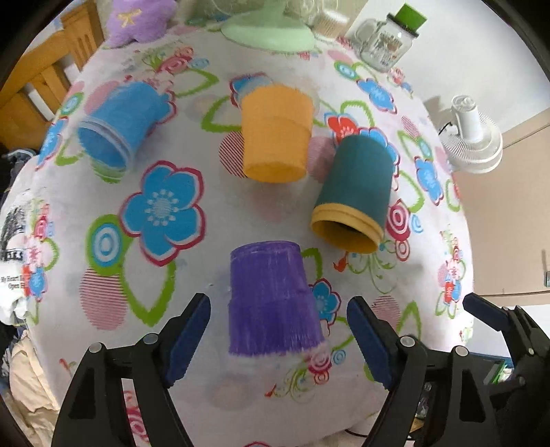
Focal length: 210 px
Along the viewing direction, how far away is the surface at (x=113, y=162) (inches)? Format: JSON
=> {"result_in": 6.2}
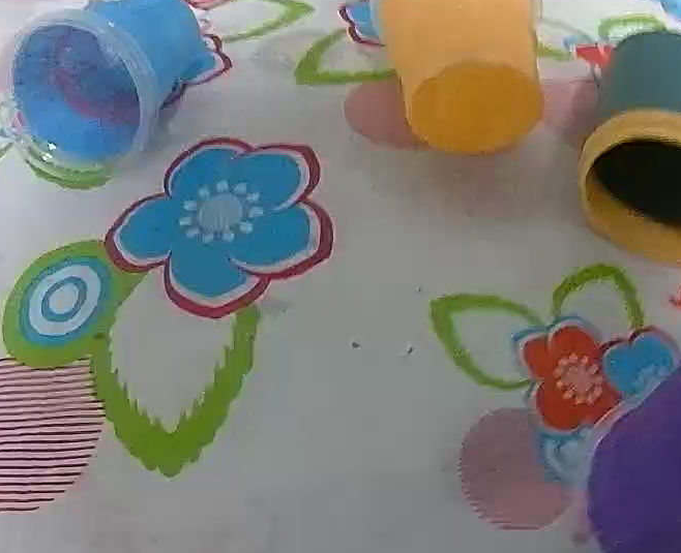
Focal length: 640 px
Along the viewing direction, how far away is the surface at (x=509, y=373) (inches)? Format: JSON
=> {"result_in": 7.6}
